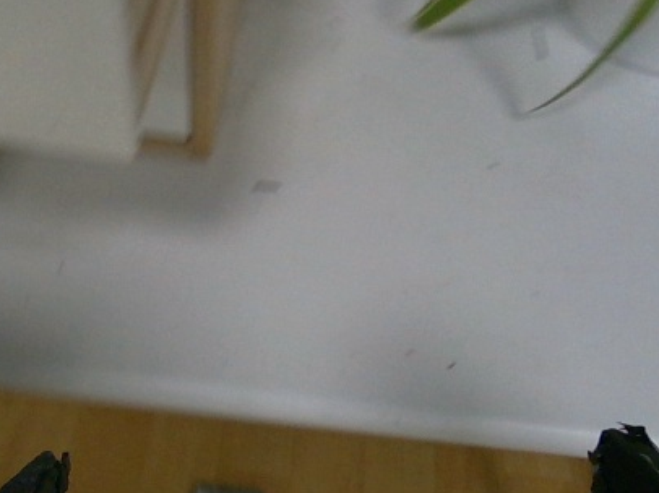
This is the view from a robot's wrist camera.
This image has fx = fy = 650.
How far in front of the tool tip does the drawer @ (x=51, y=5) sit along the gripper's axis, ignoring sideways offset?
118 mm
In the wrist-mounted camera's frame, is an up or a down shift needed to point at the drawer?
up
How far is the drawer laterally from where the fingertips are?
62 mm left
